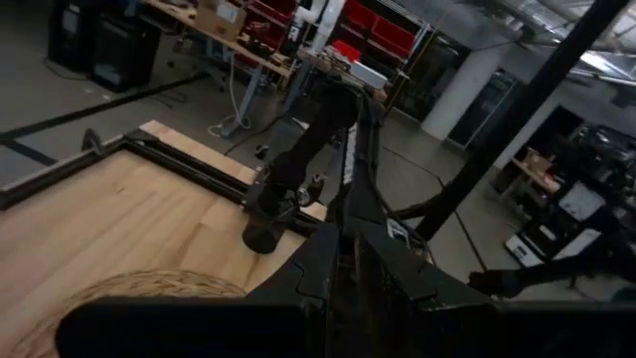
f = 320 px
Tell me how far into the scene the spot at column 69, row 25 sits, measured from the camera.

2.52 m

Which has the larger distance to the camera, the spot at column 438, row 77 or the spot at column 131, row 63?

the spot at column 438, row 77

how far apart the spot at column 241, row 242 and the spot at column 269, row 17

3.96 m

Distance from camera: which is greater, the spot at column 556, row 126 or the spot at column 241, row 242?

the spot at column 556, row 126

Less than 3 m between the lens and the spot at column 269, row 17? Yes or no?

no

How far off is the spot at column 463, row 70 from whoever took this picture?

5.47 m

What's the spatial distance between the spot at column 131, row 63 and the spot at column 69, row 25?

0.48 m

